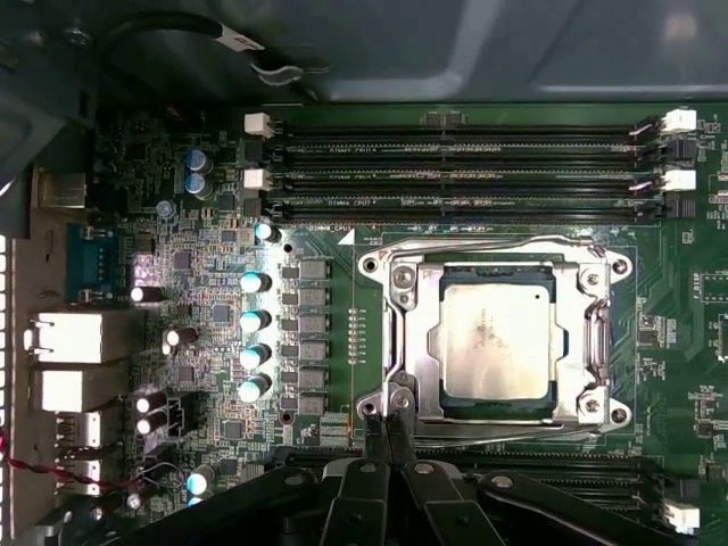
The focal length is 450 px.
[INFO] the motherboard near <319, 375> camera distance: 17 centimetres
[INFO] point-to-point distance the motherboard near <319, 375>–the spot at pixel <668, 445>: 13 centimetres
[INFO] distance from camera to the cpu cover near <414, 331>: 17 centimetres
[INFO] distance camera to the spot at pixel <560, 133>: 17 centimetres
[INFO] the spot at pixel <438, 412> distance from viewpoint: 17 centimetres
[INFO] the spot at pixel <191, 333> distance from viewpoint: 18 centimetres
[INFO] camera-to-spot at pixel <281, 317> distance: 18 centimetres
